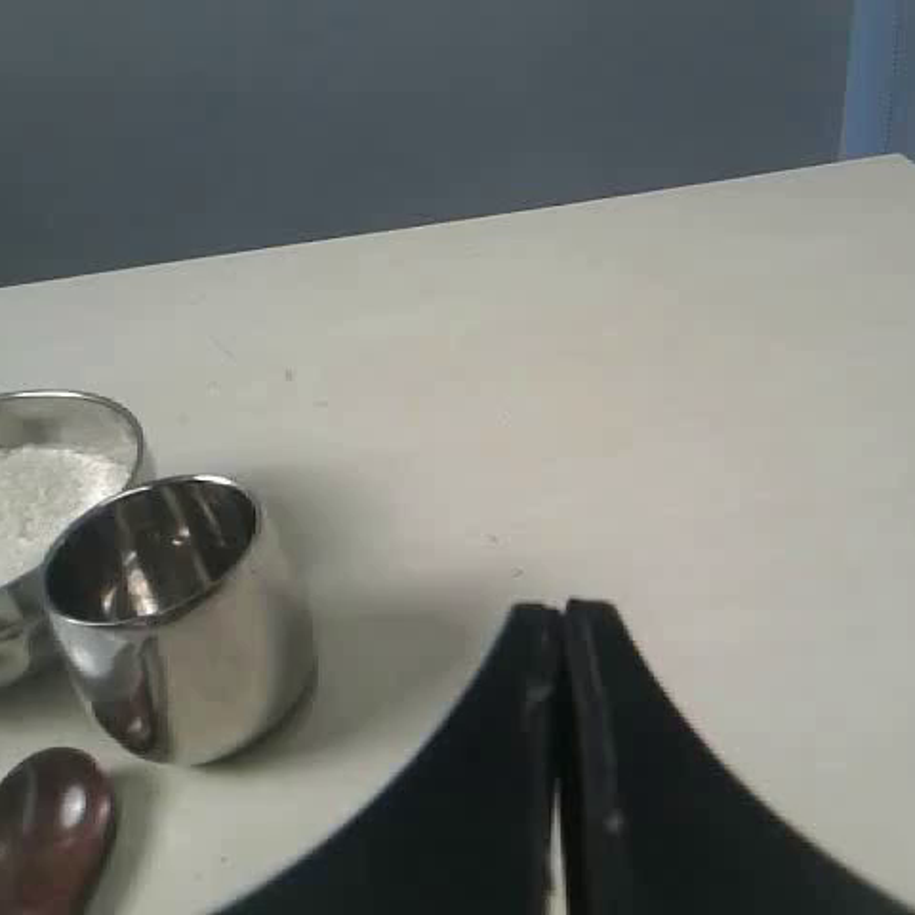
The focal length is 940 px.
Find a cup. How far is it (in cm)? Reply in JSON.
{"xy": [176, 610], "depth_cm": 26.1}
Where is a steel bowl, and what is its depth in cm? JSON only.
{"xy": [6, 633], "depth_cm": 30.9}
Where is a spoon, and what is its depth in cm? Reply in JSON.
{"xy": [48, 818], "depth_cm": 28.7}
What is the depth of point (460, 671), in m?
0.33
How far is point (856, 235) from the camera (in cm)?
58.7
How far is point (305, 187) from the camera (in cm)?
84.2
